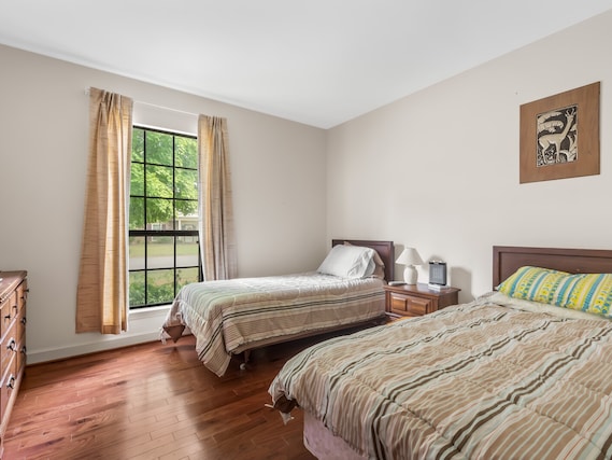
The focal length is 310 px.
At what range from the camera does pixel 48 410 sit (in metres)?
2.06

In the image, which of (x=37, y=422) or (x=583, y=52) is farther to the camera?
(x=583, y=52)

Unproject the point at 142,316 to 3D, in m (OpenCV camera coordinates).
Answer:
(-1.72, 0.91, 3.31)

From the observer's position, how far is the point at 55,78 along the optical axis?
112 inches

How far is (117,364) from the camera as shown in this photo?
2.79 m

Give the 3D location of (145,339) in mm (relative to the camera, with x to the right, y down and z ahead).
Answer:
(-1693, 1161, 3311)

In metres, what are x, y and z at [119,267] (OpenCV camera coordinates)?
(-1.78, 0.36, 3.01)

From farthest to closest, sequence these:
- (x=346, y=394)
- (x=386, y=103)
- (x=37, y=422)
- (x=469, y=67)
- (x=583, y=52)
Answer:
(x=386, y=103) → (x=469, y=67) → (x=583, y=52) → (x=37, y=422) → (x=346, y=394)

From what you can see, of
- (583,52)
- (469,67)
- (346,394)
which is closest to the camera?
(346,394)

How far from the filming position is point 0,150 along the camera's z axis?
2642 millimetres

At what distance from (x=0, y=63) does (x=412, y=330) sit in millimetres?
3812

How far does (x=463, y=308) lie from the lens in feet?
6.89

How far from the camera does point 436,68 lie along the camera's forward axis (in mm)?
2969

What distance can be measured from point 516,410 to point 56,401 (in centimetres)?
276

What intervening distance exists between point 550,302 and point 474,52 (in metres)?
2.12

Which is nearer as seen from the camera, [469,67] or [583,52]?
[583,52]

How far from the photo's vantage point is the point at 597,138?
7.27 ft

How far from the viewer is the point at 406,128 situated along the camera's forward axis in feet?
11.7

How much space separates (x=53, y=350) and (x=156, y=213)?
156cm

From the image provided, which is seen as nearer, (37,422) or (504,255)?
(37,422)

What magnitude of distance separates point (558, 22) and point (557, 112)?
0.64 meters

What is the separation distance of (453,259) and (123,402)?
9.89 ft

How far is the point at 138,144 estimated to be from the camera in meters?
3.41
